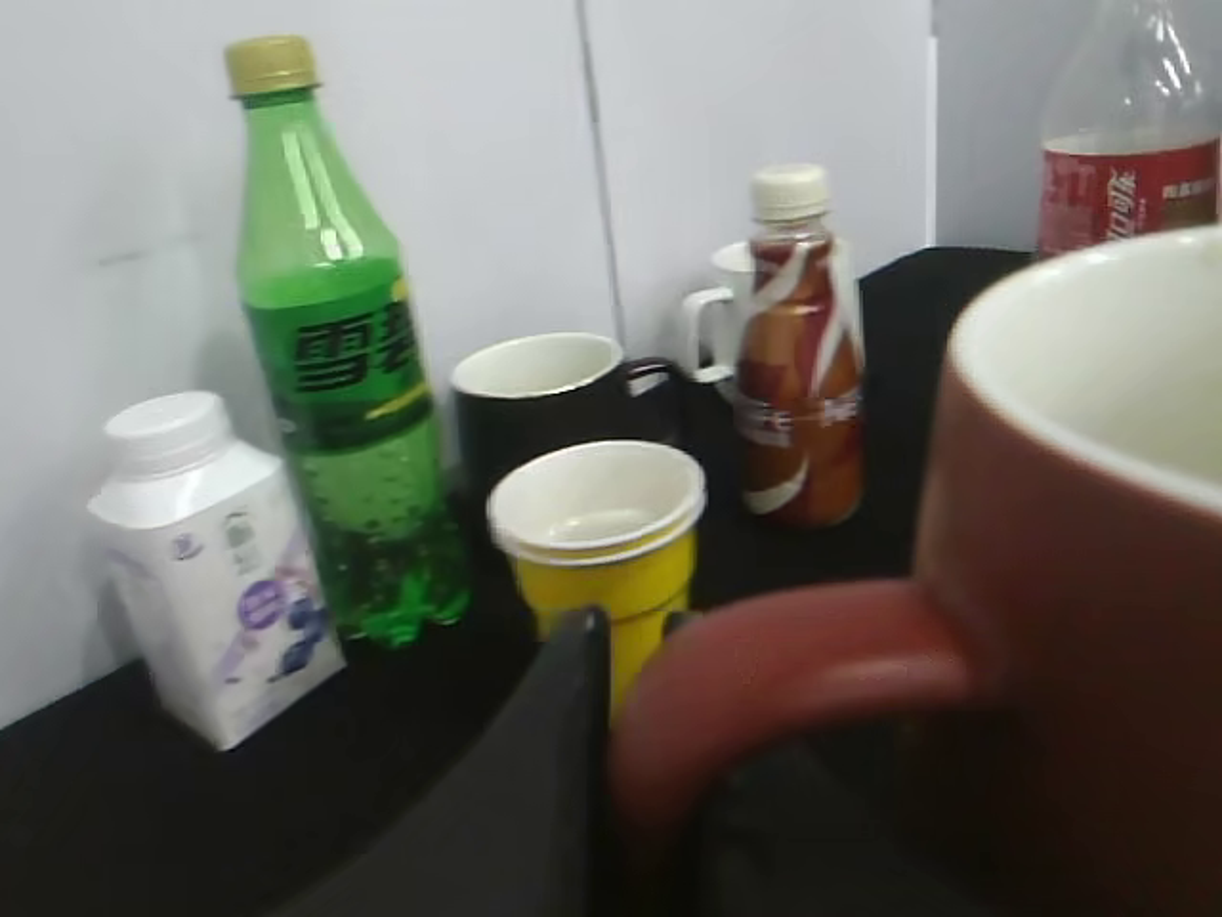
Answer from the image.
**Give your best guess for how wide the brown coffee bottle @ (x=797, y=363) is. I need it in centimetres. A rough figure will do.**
It measures about 6 centimetres.

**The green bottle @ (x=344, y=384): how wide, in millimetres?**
About 57 millimetres, judging by the image.

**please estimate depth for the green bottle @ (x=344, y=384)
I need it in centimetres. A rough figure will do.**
Roughly 34 centimetres from the viewpoint.

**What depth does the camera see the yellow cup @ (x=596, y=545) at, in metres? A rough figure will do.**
Approximately 0.29 metres.

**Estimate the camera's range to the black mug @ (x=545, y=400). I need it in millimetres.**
Looks like 402 millimetres.

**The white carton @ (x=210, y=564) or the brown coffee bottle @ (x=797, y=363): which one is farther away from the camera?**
The brown coffee bottle sits farther back.

